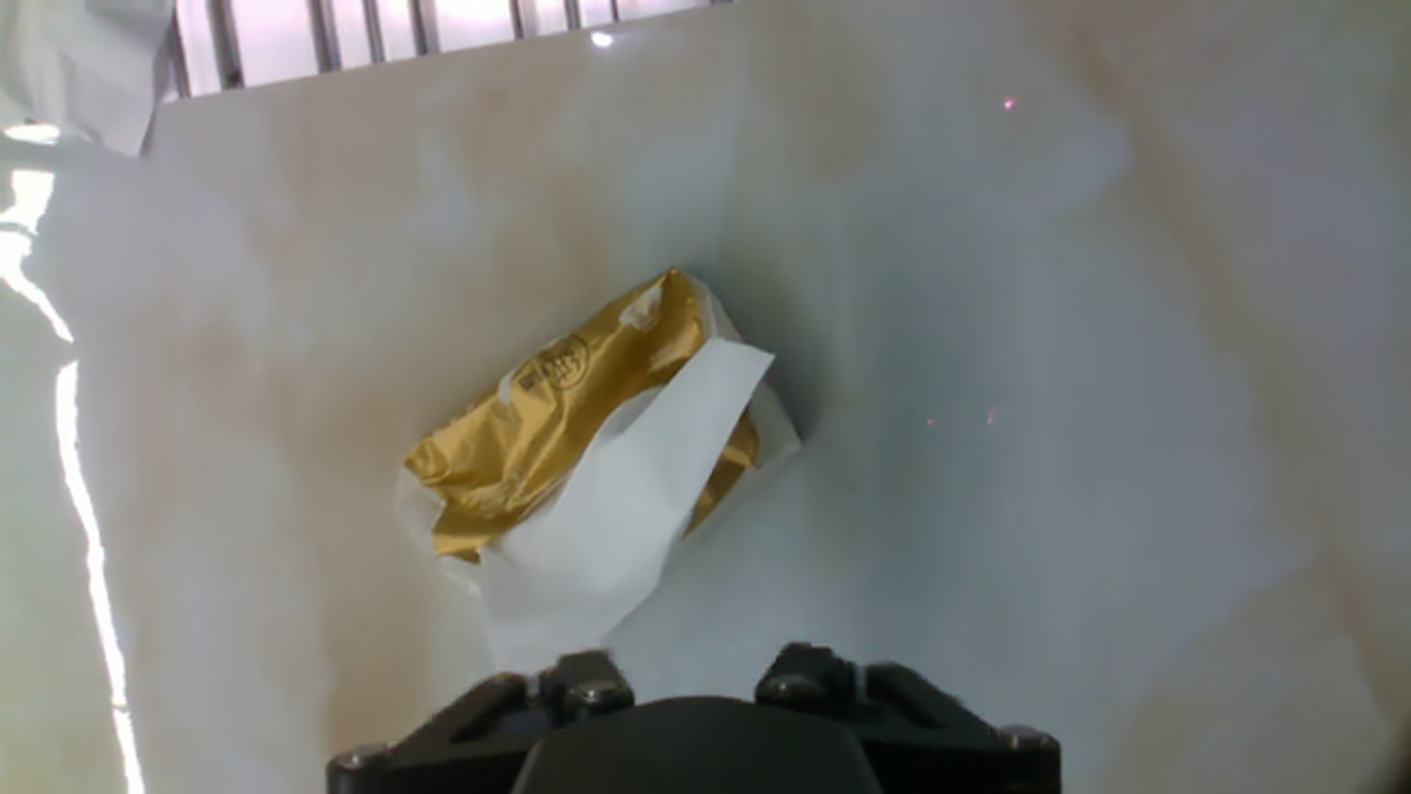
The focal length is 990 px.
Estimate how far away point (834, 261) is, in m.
0.411
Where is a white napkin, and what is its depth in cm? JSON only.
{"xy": [80, 45], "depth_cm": 39.5}
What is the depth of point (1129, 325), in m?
0.415
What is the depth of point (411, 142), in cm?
40.4
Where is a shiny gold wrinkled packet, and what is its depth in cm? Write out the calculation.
Pixel: (497, 459)
Edge pixels: (444, 505), (699, 284)
Apparent size = sqrt((699 - 444)^2 + (505 - 284)^2) = 337 px
Real size ≈ 13.4 cm
Depth = focal length * real size / apparent size = 990 * 13.4 / 337 = 39.4 cm
